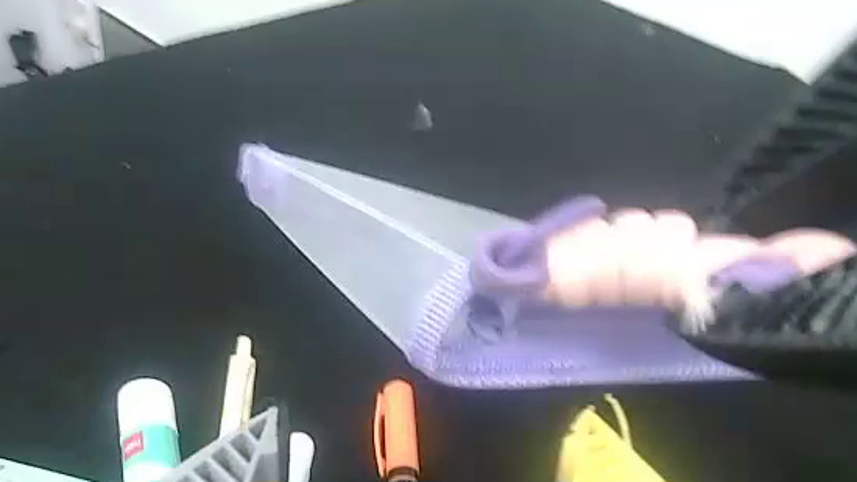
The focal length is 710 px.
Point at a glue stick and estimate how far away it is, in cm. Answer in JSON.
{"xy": [147, 415], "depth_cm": 26.7}
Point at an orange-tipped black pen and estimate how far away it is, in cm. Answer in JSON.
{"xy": [396, 448], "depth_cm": 27.6}
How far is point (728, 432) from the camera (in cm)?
30.7
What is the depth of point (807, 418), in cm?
31.5
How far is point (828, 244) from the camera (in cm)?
11.7
